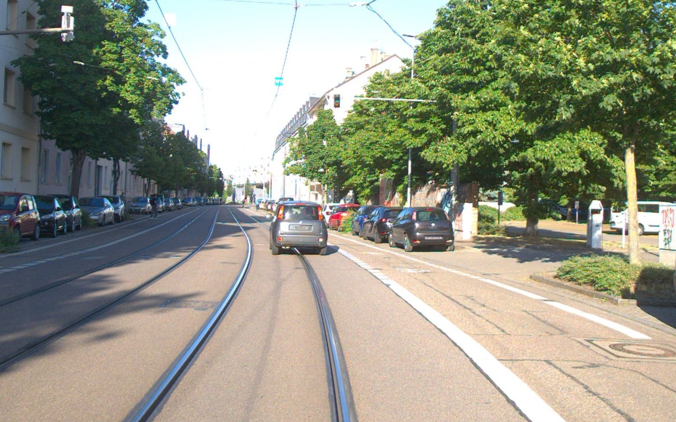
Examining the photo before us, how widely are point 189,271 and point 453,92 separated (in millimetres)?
16085

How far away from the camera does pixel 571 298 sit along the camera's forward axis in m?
12.3

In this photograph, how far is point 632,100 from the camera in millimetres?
11883

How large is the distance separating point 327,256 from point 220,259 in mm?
3237

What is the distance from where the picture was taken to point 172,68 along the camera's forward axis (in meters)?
37.0

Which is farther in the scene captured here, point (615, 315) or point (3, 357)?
point (615, 315)

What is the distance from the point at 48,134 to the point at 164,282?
26345 millimetres

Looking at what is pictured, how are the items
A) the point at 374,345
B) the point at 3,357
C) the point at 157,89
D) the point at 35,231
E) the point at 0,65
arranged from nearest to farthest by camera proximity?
the point at 3,357
the point at 374,345
the point at 35,231
the point at 0,65
the point at 157,89

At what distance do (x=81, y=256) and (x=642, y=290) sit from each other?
13.2 m

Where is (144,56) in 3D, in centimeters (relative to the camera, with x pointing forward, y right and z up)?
(3857, -1031, 789)

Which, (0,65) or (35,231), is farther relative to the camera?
(0,65)

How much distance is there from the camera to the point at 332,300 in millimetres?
11520

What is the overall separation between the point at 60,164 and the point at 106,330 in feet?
128

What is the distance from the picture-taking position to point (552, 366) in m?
6.78

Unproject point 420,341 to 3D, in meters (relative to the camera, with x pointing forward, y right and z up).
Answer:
(8.06, 0.93, -1.38)

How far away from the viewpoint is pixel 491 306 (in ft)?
35.6

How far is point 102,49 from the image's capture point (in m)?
33.3

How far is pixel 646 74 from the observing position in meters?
11.3

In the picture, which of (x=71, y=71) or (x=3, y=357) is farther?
(x=71, y=71)

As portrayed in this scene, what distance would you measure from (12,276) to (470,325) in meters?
8.67

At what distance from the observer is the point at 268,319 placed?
9.60 metres

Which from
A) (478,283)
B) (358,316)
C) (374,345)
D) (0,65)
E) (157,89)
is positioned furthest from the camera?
(157,89)

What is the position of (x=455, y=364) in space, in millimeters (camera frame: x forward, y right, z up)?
(6914, 1128, -1404)
